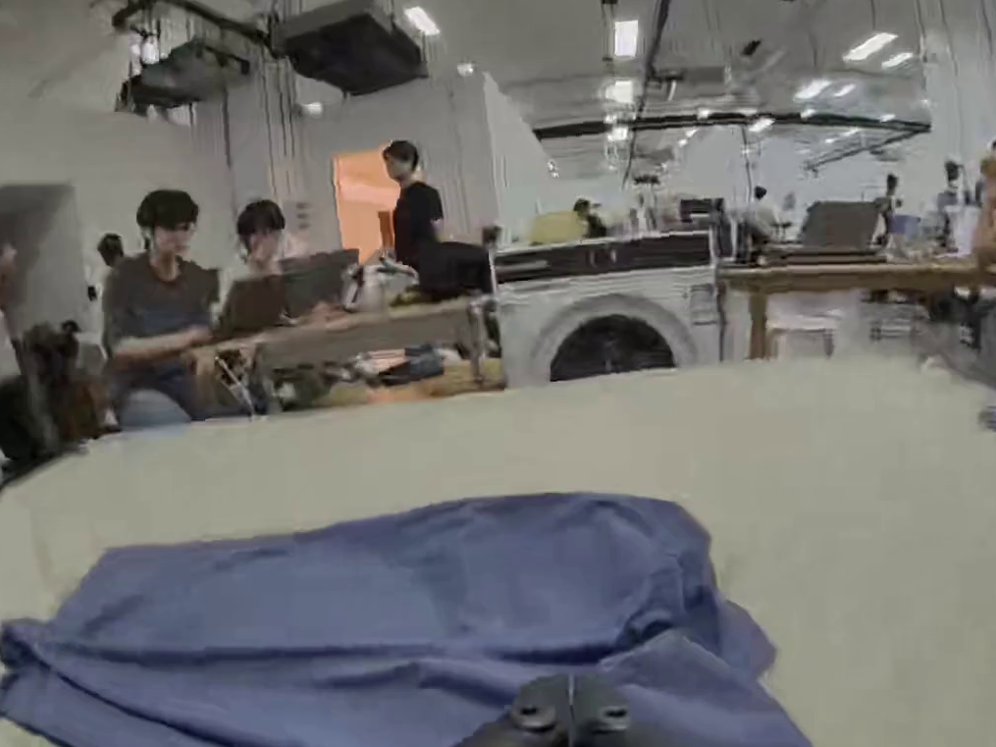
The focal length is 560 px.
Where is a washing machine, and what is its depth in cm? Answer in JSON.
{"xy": [583, 309], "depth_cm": 142.3}
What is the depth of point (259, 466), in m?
0.809
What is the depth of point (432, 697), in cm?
30.9
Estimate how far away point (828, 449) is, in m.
0.626
